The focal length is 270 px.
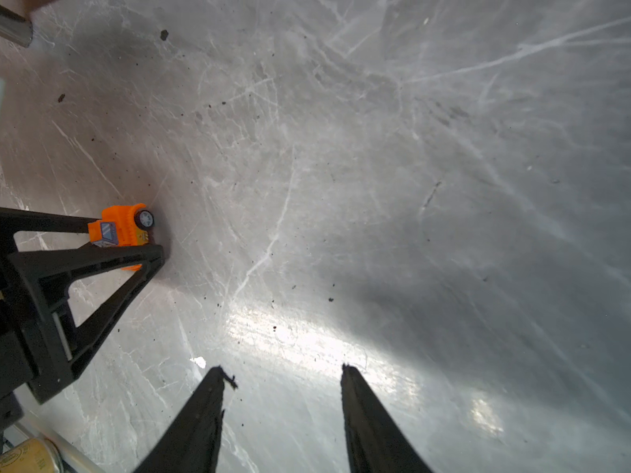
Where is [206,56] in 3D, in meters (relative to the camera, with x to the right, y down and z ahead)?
(-0.072, -0.112, 0.166)

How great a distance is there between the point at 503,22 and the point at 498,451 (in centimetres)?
17.3

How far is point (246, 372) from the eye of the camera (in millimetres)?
165

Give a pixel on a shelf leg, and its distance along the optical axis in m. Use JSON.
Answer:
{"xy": [0, 25], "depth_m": 0.205}

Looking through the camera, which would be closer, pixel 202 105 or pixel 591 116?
pixel 591 116

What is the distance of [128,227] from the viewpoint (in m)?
0.166

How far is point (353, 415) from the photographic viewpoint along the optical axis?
0.275 ft

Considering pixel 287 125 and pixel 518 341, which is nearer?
pixel 518 341

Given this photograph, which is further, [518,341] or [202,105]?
[202,105]

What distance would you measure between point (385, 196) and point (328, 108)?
0.054m

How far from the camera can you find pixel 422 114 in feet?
0.431

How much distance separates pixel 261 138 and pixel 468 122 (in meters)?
0.105

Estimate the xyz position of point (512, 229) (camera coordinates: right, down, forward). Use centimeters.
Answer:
(8.2, -0.3, 12.3)

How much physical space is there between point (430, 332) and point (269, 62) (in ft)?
0.530

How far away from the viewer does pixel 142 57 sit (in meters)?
0.182

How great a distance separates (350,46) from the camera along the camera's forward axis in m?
0.139

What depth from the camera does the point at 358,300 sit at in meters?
0.143

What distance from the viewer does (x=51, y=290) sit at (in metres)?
0.108
